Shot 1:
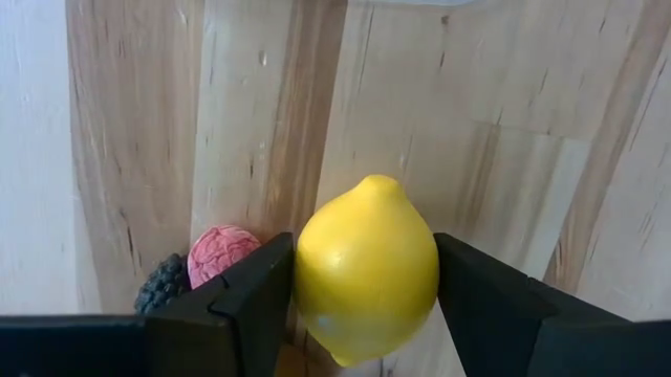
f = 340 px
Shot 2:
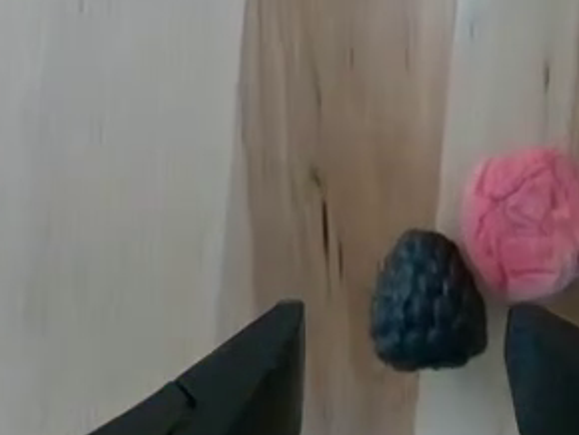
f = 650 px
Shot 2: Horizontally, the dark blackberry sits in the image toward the right.
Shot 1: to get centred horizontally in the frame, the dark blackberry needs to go right.
